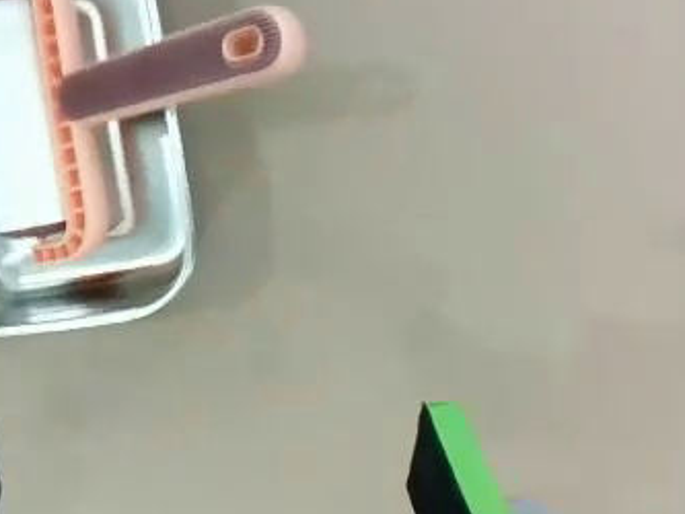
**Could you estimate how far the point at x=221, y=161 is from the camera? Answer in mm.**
346 mm

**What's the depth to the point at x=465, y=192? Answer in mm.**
351 mm

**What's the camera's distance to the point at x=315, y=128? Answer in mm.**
345 mm

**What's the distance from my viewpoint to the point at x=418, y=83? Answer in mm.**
343 mm

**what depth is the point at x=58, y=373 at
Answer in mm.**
358 mm

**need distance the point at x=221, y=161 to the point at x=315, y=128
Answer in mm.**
47 mm

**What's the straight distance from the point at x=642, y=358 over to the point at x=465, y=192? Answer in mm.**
129 mm

